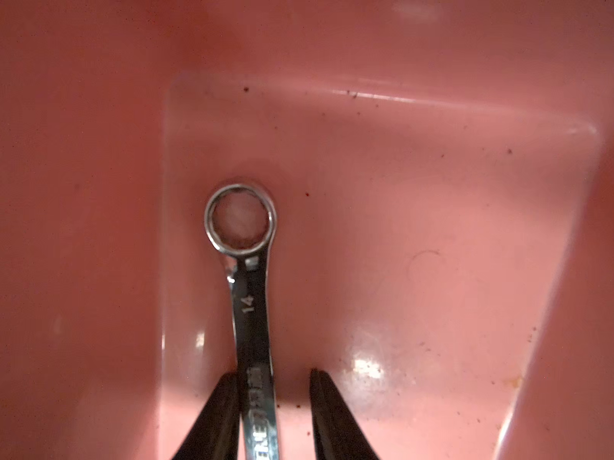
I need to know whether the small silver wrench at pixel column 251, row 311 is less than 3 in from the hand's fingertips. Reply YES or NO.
YES
